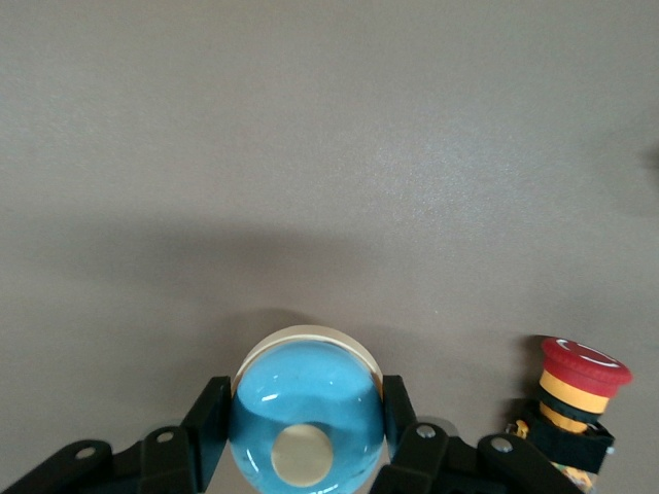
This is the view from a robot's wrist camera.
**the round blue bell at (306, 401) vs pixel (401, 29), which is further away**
pixel (401, 29)

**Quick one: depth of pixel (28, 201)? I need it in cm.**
20.1

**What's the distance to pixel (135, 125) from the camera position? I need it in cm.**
19.8

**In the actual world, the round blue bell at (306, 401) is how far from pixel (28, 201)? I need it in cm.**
17.9

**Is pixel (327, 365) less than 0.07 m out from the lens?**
no

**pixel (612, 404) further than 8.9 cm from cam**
yes

